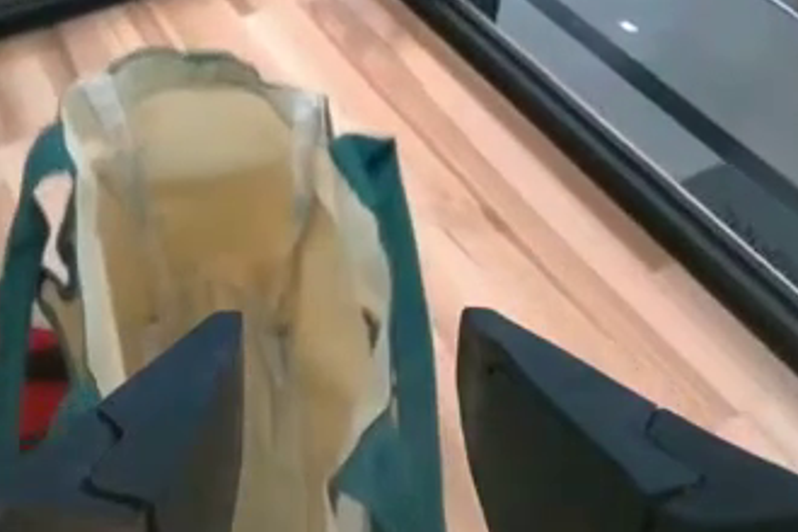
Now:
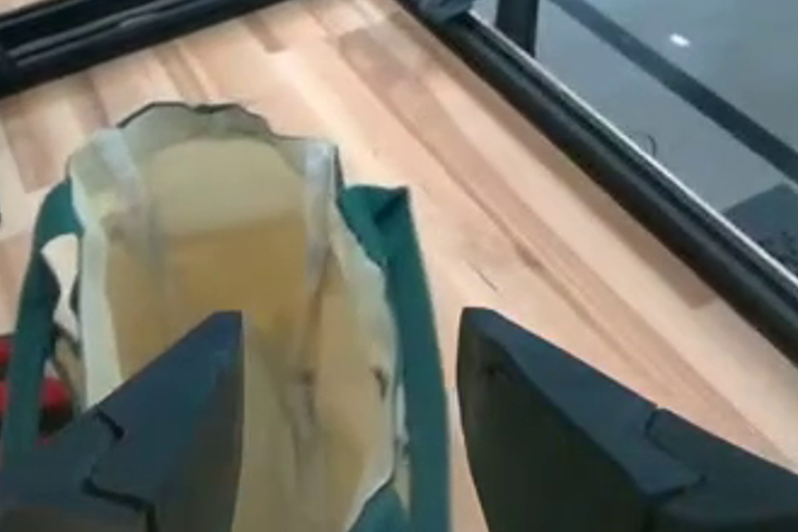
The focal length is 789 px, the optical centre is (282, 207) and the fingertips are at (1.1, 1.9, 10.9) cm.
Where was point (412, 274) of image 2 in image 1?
[401, 220]
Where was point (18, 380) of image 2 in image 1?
[3, 330]
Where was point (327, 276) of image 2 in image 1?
[310, 229]
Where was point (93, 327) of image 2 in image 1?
[86, 269]
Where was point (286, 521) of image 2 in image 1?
[265, 471]
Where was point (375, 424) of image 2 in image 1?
[366, 365]
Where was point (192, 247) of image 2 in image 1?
[176, 195]
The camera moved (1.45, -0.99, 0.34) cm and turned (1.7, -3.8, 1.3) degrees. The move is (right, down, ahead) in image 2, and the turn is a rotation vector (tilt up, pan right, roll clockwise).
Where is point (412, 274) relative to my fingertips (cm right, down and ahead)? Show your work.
In image 1: (401, 220)
Lens distortion: small
With the camera's turn undone = (401, 220) rotated by (-1.7, 3.8, -1.3) degrees = (456, 240)
Disparity in x = 456 − 412 = 44 px
Pixels from centre = 456 − 282 = 174 px
Depth = (focal length × move right − pixels from centre × move ahead) / disparity = (789 × 1.45 − 174 × 0.34) / 44 = (1144.05 − 59.16) / 44 = 1084.89 / 44 = 24.7 cm
Right of the camera = (x − centre x) × depth / focal length = (412 − 282) × 24.7 / 789 = 4.1 cm
Down from the camera = (y − centre y) × depth / focal length = (274 − 207) × 24.7 / 789 = 2.1 cm
From the fingertips = (right, down, depth) − fingertips = (4.1, 2.1, 24.7) − (1.1, 1.9, 10.9) = (3.0, 0.2, 13.8) cm
Would closing now pinch that exact spot? no
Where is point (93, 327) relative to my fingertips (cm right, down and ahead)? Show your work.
In image 1: (86, 269)
Lens distortion: small
With the camera's turn undone = (86, 269) rotated by (-1.7, 3.8, -1.3) degrees = (142, 295)
Disparity in x = 142 − 93 = 49 px
Pixels from centre = 142 − 282 = -140 px
Depth = (focal length × move right − pixels from centre × move ahead) / disparity = (789 × 1.45 − (-140) × 0.34) / 49 = (1144.05 − (-47.6)) / 49 = 1191.65 / 49 = 24.3 cm
Right of the camera = (x − centre x) × depth / focal length = (93 − 282) × 24.3 / 789 = -5.8 cm
Down from the camera = (y − centre y) × depth / focal length = (327 − 207) × 24.3 / 789 = 3.7 cm
From the fingertips = (right, down, depth) − fingertips = (-5.8, 3.7, 24.3) − (1.1, 1.9, 10.9) = (-6.9, 1.8, 13.4) cm
Would closing now pinch that exact spot? no
